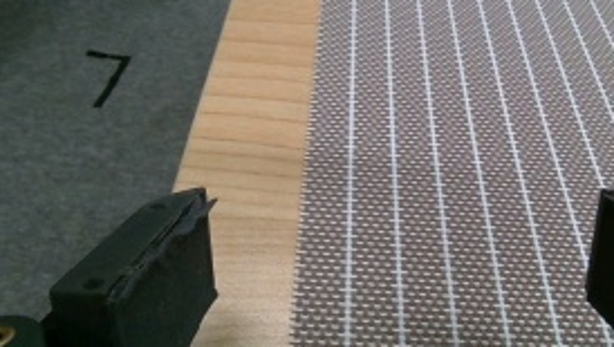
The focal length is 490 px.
**Which sits closer to the camera, the spot at pixel (x=258, y=27) or the spot at pixel (x=59, y=43), in this frame?**
spot at pixel (x=258, y=27)

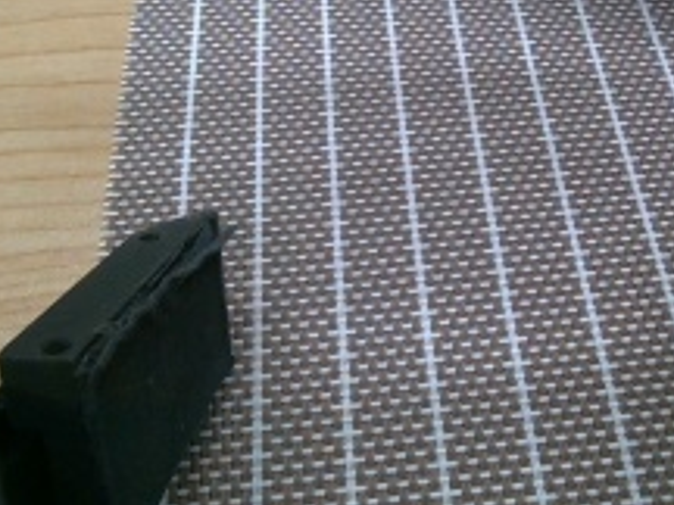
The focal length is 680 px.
**Which sits closer to the camera, the spot at pixel (x=85, y=403) or the spot at pixel (x=260, y=76), in this frame?**
spot at pixel (x=85, y=403)

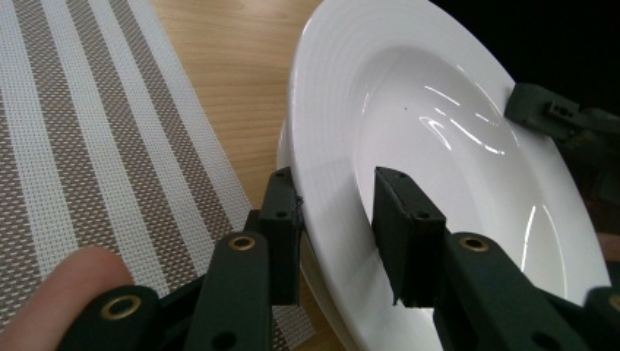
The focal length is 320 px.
**Which sits closer to the camera, the spot at pixel (x=234, y=274) or the spot at pixel (x=249, y=19), in this frame?**
spot at pixel (x=234, y=274)

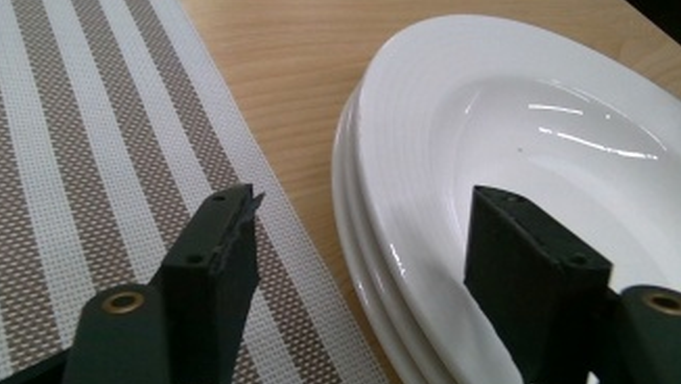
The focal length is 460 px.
**Which sits closer to the camera, the spot at pixel (x=366, y=136) or the spot at pixel (x=665, y=109), in this frame?**
spot at pixel (x=366, y=136)

